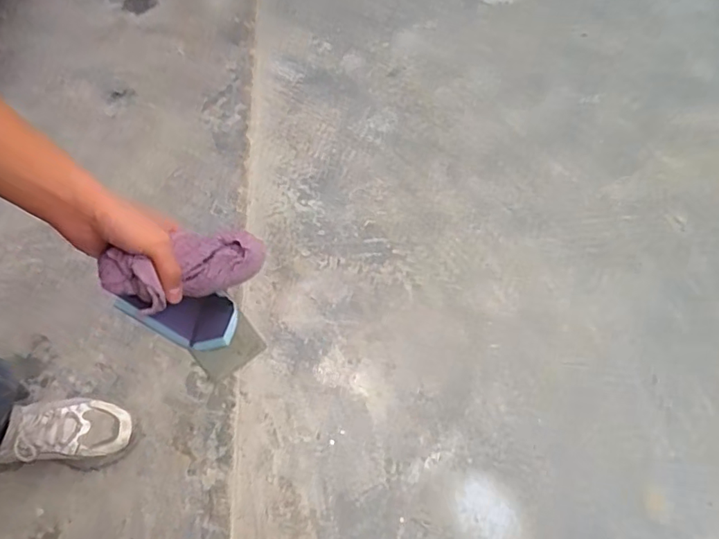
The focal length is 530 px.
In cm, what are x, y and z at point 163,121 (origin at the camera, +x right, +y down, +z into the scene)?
(-43.5, -32.8, 117.0)

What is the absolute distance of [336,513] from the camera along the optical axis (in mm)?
821

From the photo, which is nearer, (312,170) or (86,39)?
(312,170)

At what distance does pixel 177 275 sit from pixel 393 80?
91.4cm

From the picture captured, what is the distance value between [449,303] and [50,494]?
0.728 m

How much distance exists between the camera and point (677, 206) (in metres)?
1.070

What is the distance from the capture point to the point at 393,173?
3.761 ft

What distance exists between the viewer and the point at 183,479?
82.5cm

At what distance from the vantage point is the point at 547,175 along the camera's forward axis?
1.112 m

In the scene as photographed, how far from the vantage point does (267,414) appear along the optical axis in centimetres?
89.4

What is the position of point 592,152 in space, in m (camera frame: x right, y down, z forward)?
(0.502, -0.251, 1.135)

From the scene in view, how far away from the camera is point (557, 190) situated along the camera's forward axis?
110.1 centimetres

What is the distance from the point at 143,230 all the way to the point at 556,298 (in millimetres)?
762

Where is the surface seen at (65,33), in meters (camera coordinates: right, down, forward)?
(-0.712, -0.571, 1.276)

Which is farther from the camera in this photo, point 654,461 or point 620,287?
point 620,287

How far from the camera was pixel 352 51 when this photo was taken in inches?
51.03

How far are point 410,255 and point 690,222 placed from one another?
1.834 feet

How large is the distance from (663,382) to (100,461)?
92.7 centimetres

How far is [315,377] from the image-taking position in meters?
0.924

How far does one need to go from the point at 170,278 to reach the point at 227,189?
637mm

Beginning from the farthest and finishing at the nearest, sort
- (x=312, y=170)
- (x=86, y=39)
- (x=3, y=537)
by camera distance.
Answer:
(x=86, y=39) > (x=312, y=170) > (x=3, y=537)

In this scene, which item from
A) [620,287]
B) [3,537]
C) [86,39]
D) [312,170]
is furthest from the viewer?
[86,39]

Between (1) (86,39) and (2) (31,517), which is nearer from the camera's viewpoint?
(2) (31,517)
